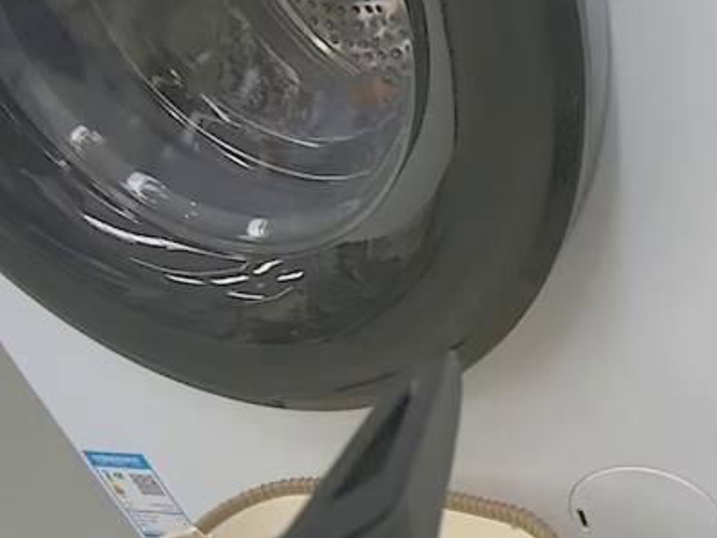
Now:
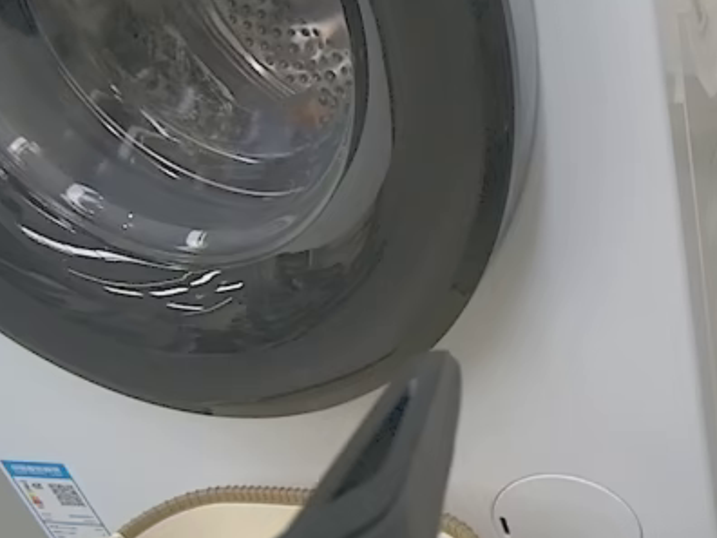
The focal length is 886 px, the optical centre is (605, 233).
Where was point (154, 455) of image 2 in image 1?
[237, 447]
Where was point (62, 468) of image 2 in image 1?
[141, 458]
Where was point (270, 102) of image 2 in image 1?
[335, 82]
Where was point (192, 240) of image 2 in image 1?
[254, 228]
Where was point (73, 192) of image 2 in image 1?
[135, 181]
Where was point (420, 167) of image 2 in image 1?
[486, 148]
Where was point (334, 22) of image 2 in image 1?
out of view
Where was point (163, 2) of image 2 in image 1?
out of view
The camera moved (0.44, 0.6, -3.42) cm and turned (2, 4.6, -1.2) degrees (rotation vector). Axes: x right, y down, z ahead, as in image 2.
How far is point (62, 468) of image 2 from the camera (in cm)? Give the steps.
Same point in image 1: (141, 458)
Lens distortion: too large to triangulate
Depth ≈ 68.0 cm
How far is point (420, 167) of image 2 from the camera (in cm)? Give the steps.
Same point in image 1: (486, 148)
Lens distortion: small
Corrected for the turn = (486, 148) rotated by (-2, -4.6, 1.2) degrees = (415, 175)
Parallax in y = 175 - 167 = 8 px, too small to triangulate
Depth ≈ 43.7 cm
